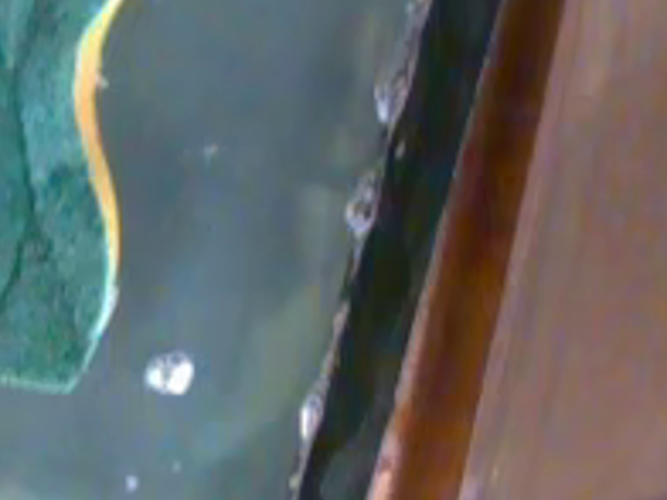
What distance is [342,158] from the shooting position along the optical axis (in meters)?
0.305

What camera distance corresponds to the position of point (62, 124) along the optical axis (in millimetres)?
257

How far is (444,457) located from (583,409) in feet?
0.142

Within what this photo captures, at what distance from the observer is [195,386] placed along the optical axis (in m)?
0.306

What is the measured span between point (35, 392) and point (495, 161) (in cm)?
14.2

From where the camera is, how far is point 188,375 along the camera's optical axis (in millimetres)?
305

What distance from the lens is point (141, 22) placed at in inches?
11.20

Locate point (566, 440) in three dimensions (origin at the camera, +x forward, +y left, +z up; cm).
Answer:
(33.8, -6.6, -5.5)

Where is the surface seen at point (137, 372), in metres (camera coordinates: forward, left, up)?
(0.301, 0.054, -0.034)

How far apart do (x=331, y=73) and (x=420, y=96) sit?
2.5 centimetres

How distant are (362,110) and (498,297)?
0.220ft

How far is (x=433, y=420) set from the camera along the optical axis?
32.6 cm

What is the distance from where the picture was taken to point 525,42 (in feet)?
1.030

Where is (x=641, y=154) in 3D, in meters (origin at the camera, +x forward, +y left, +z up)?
(0.328, -0.085, 0.027)

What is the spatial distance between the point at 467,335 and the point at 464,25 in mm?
87

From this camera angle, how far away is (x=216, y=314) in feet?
0.995

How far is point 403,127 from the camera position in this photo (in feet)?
1.007
